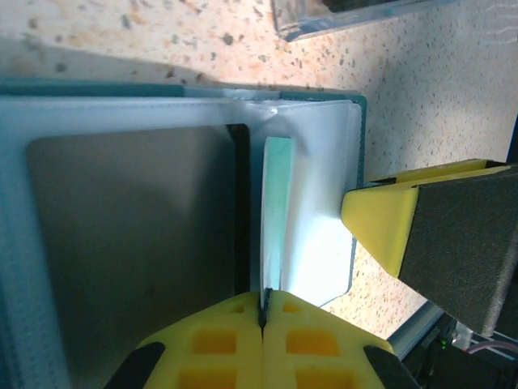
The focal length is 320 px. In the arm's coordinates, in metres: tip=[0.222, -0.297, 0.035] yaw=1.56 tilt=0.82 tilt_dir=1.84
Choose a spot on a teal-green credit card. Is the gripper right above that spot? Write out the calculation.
Teal-green credit card: at (277, 213)
Where the gripper would land: (217, 281)
Offset right in the picture ≈ 0.014 m
Offset up in the picture ≈ 0.025 m
Picture right, in the arm's axes = (cos(yaw), sin(yaw)) = (cos(1.56), sin(1.56)) = (0.011, 1.000)
Picture up, in the arm's axes = (-sin(yaw), cos(yaw)) = (-1.000, 0.011)
Move = offset right × picture right + offset up × picture up = 0.014 × (0.011, 1.000) + 0.025 × (-1.000, 0.011) = (-0.025, 0.014) m
Target = tip + move = (0.222, -0.297) + (-0.025, 0.014) = (0.197, -0.283) m
Distance to move = √((-0.025)² + 0.014²) = 0.029 m
Lined up (within 0.02 m)? 0.029 ≥ 0.02, so no
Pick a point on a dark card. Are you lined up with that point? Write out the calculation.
Dark card: at (129, 244)
Where the gripper would land: (217, 281)
Offset right in the picture ≈ -0.027 m
Offset up in the picture ≈ 0.023 m
Picture right, in the arm's axes = (cos(yaw), sin(yaw)) = (cos(1.56), sin(1.56)) = (0.011, 1.000)
Picture up, in the arm's axes = (-sin(yaw), cos(yaw)) = (-1.000, 0.011)
Move = offset right × picture right + offset up × picture up = -0.027 × (0.011, 1.000) + 0.023 × (-1.000, 0.011) = (-0.023, -0.027) m
Target = tip + move = (0.222, -0.297) + (-0.023, -0.027) = (0.199, -0.324) m
Distance to move = √((-0.023)² + (-0.027)²) = 0.035 m
Lined up (within 0.02 m)? 0.035 ≥ 0.02, so no
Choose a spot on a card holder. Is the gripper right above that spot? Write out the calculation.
Card holder: at (323, 194)
Where the gripper would land: (217, 281)
Offset right in the picture ≈ 0.055 m
Offset up in the picture ≈ 0.021 m
Picture right, in the arm's axes = (cos(yaw), sin(yaw)) = (cos(1.56), sin(1.56)) = (0.011, 1.000)
Picture up, in the arm's axes = (-sin(yaw), cos(yaw)) = (-1.000, 0.011)
Move = offset right × picture right + offset up × picture up = 0.055 × (0.011, 1.000) + 0.021 × (-1.000, 0.011) = (-0.020, 0.055) m
Target = tip + move = (0.222, -0.297) + (-0.020, 0.055) = (0.202, -0.242) m
Distance to move = √((-0.020)² + 0.055²) = 0.059 m
Lined up (within 0.02 m)? 0.059 ≥ 0.02, so no
